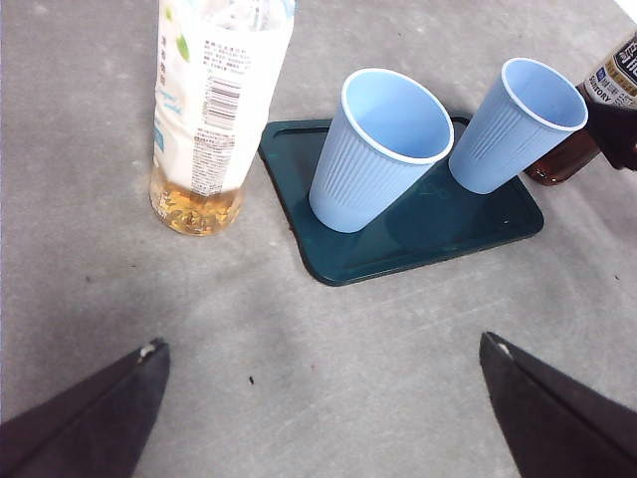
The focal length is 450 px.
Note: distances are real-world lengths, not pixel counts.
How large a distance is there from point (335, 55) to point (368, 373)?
1.145ft

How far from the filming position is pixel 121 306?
0.290 m

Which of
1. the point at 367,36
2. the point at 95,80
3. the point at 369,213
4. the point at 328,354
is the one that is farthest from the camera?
the point at 367,36

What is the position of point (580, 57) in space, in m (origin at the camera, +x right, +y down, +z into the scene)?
(0.395, -0.283, 0.704)

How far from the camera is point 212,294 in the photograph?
31.4 centimetres

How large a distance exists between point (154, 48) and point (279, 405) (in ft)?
1.091

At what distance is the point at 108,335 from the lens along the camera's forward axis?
279 mm

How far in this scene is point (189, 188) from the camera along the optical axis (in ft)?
0.936

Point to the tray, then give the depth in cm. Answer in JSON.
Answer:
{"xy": [418, 240], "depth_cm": 39.7}

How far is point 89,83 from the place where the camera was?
37.0cm

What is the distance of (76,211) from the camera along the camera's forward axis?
312mm

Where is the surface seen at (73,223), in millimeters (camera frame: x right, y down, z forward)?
(-170, -11, 306)

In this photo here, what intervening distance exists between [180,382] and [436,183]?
0.967 ft

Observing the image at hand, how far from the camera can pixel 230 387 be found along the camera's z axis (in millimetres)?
287

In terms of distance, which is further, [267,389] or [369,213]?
[369,213]

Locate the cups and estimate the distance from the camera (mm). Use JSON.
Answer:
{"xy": [378, 149], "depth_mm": 282}

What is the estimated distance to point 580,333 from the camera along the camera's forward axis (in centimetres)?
41.1

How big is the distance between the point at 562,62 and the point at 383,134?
18.74 inches

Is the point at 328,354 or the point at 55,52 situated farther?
the point at 55,52

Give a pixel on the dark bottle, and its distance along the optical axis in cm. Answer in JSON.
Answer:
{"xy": [557, 164], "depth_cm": 48.9}
